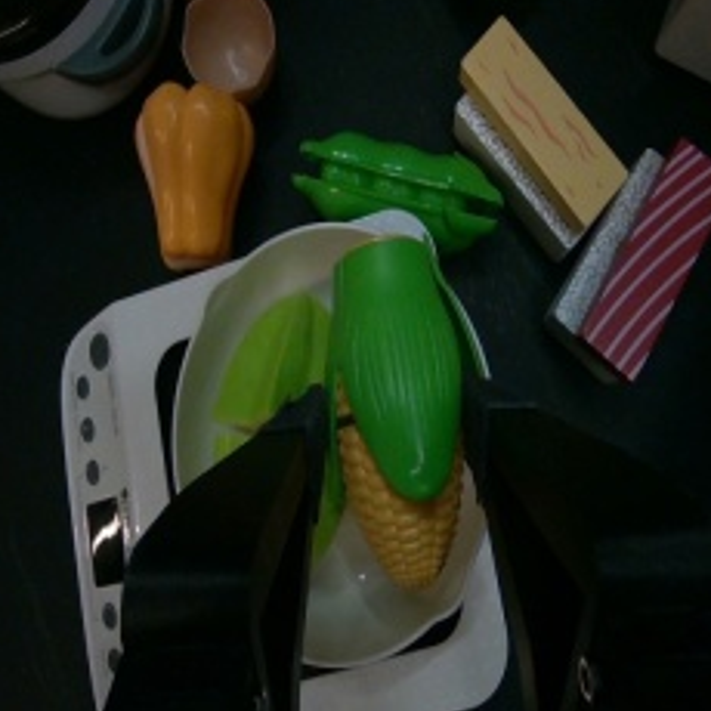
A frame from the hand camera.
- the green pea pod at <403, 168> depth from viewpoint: 8.7 in.
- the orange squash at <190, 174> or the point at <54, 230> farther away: The point at <54, 230>.
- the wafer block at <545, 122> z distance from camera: 8.2 in.
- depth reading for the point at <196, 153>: 8.8 in.
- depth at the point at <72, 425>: 8.8 in.
